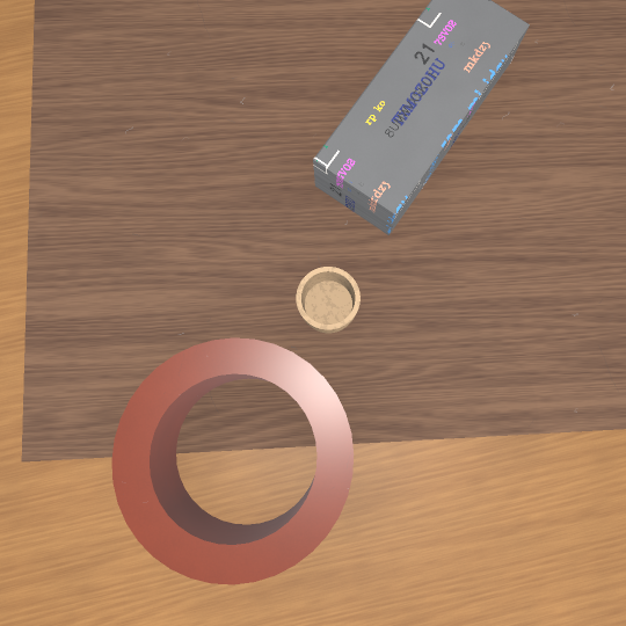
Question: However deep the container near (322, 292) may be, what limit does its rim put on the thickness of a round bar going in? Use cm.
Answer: 2.8

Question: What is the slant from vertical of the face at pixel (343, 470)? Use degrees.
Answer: 90

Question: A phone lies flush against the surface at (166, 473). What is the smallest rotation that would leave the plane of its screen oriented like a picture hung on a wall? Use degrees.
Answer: 0

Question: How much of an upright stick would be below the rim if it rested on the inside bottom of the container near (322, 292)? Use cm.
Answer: 2.0

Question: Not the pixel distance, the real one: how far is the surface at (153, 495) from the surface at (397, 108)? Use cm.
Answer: 22.3

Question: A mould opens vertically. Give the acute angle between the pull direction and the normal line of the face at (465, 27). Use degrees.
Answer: 0

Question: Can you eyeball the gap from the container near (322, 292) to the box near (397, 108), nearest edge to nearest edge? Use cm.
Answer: 3.6

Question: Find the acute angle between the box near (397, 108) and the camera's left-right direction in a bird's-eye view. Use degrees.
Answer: 55

